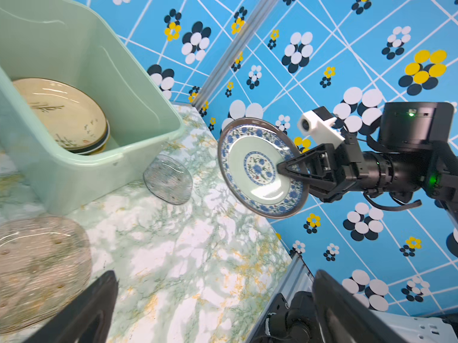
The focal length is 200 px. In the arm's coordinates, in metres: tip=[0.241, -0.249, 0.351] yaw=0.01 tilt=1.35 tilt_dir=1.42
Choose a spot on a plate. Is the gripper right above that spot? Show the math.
Plate: at (254, 146)
Where the gripper would land: below the image
Offset right in the image ~ 0.103 m
Offset up in the image ~ 0.210 m
Image right, in the arm's axes = (cos(yaw), sin(yaw)) = (cos(0.01), sin(0.01)) = (1.000, 0.010)
Image up, in the arm's axes = (-sin(yaw), cos(yaw)) = (-0.010, 1.000)
Move = offset right * image right + offset up * image up = 0.103 * (1.000, 0.010) + 0.210 * (-0.010, 1.000) = (0.101, 0.211) m
Goal = tip + move = (0.241, -0.249) + (0.101, 0.211) = (0.342, -0.038) m
Length of the move = sqrt(0.101**2 + 0.211**2) = 0.234 m
Lined up (within 0.02 m)? 0.234 >= 0.02, so no
